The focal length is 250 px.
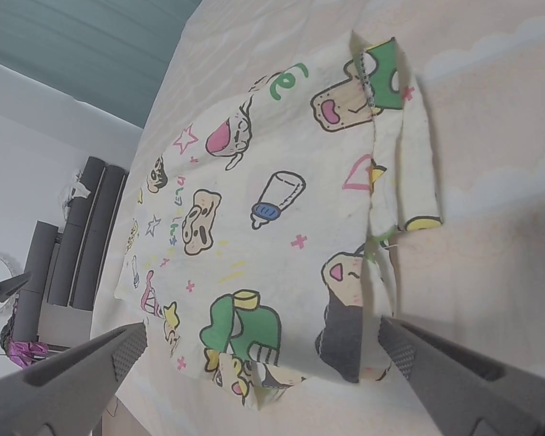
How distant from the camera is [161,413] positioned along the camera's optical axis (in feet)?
0.625

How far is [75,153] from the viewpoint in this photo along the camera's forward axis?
5.363 ft

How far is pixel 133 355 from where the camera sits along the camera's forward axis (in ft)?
0.273

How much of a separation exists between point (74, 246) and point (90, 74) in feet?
4.389

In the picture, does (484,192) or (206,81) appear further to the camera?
(206,81)

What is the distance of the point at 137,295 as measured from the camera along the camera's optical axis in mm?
217

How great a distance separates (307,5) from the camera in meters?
0.220

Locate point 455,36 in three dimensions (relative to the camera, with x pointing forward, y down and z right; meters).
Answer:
(0.103, -0.101, 0.108)

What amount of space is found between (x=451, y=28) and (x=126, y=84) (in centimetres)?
220.7

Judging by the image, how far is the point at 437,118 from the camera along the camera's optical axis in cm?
10.7

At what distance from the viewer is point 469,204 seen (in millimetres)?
89

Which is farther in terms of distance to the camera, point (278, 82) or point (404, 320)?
point (278, 82)

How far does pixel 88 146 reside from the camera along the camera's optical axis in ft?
5.593

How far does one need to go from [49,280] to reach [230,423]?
1993mm

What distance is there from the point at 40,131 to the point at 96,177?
60.8 cm

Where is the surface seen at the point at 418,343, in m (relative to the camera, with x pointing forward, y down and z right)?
(0.067, 0.039, 0.045)

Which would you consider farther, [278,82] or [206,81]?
[206,81]

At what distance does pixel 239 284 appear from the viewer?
128 mm

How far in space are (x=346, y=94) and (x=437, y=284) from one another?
0.309ft

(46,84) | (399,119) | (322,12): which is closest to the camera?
(399,119)

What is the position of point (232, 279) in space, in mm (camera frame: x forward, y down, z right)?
(133, 34, -21)

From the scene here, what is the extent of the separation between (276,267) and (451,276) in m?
0.078

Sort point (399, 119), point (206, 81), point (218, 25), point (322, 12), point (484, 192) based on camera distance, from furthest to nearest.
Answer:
point (218, 25) → point (206, 81) → point (322, 12) → point (399, 119) → point (484, 192)
